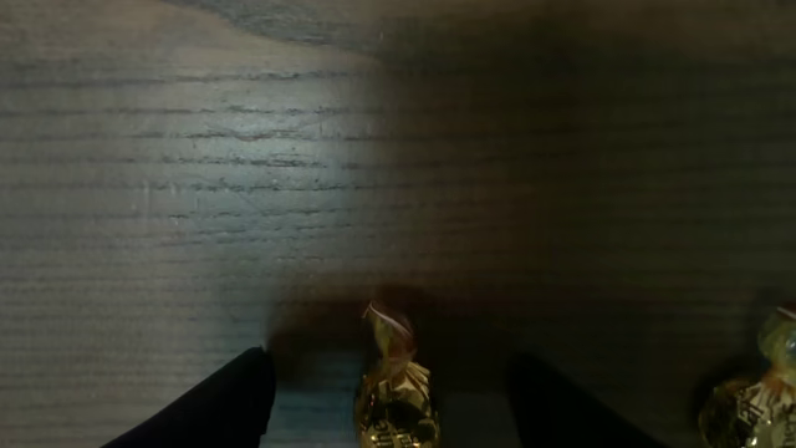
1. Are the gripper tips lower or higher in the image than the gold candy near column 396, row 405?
Higher.
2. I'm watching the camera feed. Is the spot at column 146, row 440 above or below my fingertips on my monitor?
Below.
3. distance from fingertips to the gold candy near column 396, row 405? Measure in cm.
1.6 centimeters.
